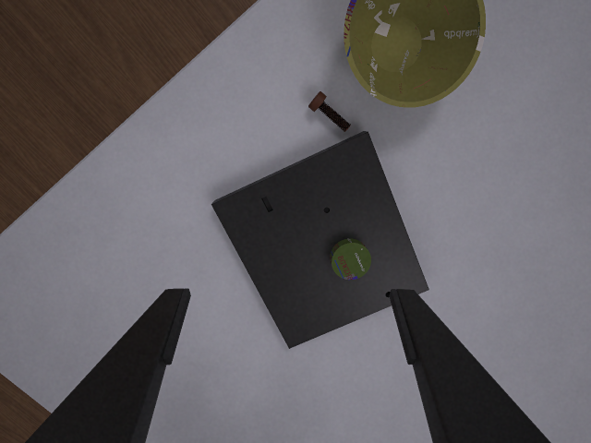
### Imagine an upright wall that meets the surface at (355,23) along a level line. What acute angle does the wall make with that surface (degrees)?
28

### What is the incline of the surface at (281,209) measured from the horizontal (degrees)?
0

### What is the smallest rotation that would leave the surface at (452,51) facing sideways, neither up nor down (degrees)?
33

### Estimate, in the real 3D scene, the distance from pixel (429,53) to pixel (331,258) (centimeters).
17.5

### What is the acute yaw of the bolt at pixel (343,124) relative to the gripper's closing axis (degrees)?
39

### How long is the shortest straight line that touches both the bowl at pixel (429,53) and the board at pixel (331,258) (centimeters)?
2.9

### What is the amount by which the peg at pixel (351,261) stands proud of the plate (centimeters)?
1.1

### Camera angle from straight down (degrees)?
16

